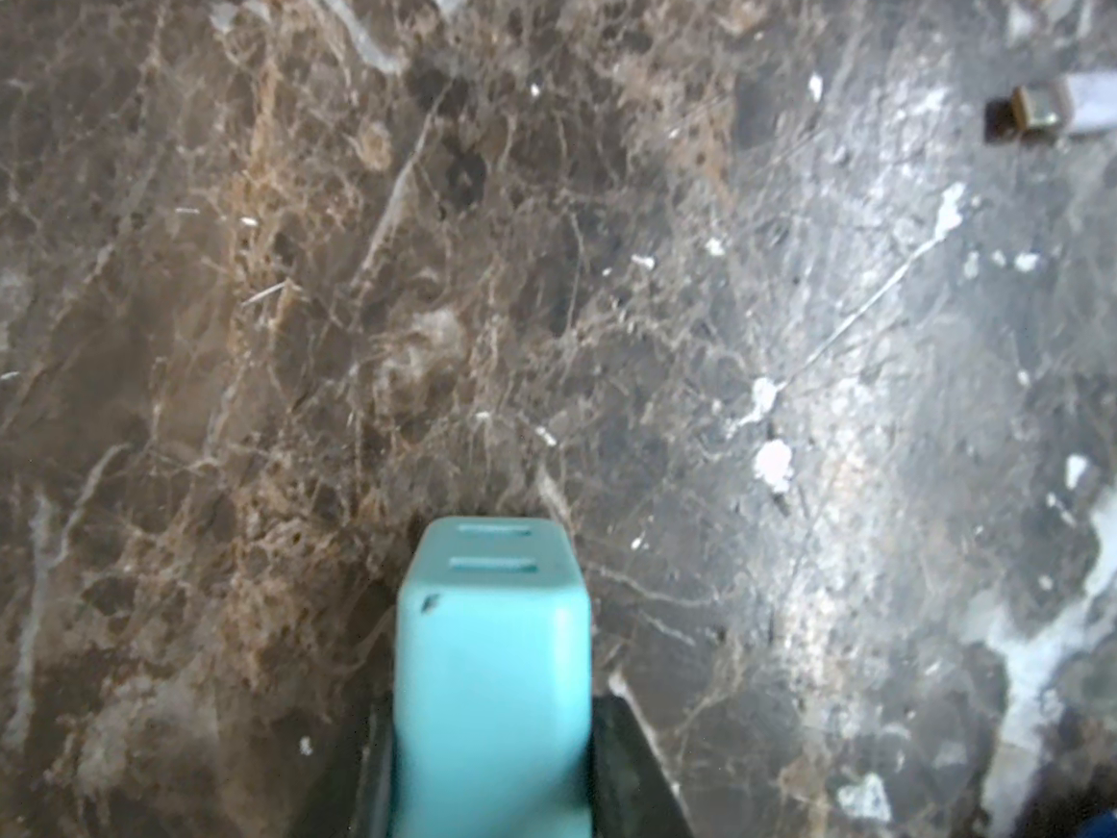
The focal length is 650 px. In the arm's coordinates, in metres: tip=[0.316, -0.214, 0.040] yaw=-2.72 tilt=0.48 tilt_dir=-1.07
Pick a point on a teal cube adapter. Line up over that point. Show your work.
Teal cube adapter: pixel (490, 677)
Going straight down, the gripper lands at: (487, 726)
Offset right in the image ≈ 0.001 m
Offset up in the image ≈ 0.015 m
Image right, in the arm's axes = (cos(yaw), sin(yaw)) = (cos(-2.72), sin(-2.72)) = (-0.912, -0.409)
Image up, in the arm's axes = (-sin(yaw), cos(yaw)) = (0.409, -0.912)
Move = offset right * image right + offset up * image up = 0.001 * (-0.912, -0.409) + 0.015 * (0.409, -0.912) = (0.005, -0.014) m
Goal = tip + move = (0.316, -0.214) + (0.005, -0.014) = (0.321, -0.228) m
Distance to move = sqrt(0.005^2 + (-0.014)^2) = 0.015 m
Already lined up (within 0.02 m)? 0.015 < 0.02, so yes
